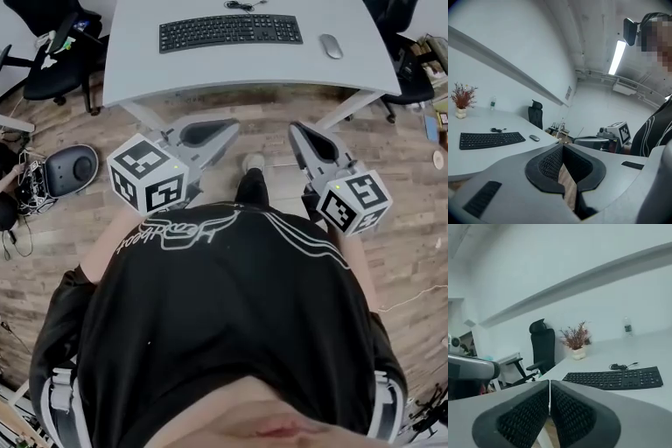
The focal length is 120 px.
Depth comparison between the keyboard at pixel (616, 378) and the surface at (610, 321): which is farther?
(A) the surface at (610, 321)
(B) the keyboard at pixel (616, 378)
A
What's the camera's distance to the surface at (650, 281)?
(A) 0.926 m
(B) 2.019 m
A
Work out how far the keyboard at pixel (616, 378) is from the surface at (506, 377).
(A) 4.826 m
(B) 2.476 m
B
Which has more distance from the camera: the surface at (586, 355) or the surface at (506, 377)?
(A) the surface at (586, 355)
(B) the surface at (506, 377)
B
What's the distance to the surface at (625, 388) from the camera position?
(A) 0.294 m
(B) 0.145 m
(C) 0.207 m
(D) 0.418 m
D
